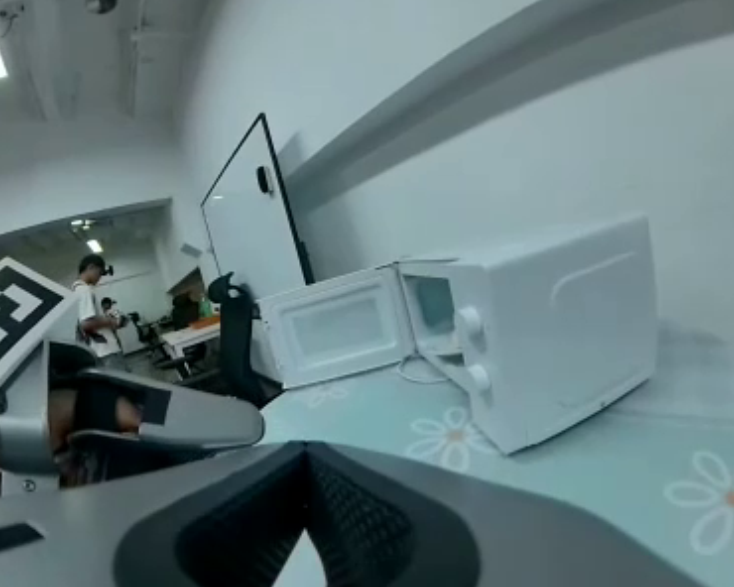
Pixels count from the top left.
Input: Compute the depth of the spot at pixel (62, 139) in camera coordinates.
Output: about 1.83 m
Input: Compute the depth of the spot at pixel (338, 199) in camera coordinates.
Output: about 1.37 m
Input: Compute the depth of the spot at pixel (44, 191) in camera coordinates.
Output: about 1.75 m
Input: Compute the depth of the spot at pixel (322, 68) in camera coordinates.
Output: about 0.99 m
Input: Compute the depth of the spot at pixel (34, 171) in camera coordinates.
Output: about 1.67 m
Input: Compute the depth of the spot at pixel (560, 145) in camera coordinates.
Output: about 0.72 m
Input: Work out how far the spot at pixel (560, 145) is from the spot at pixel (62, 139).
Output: about 3.84 m
